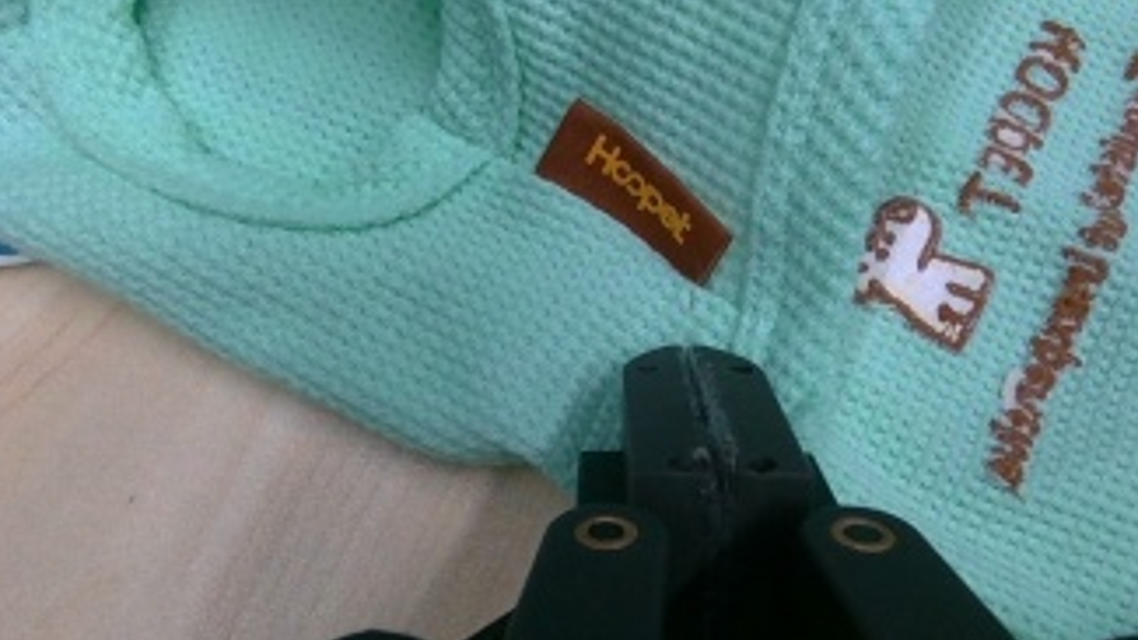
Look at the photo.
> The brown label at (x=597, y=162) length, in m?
0.026 m
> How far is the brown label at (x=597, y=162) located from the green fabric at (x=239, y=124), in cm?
4.7 cm
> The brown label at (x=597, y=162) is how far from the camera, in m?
0.098 m
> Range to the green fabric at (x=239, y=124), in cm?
10.0 cm
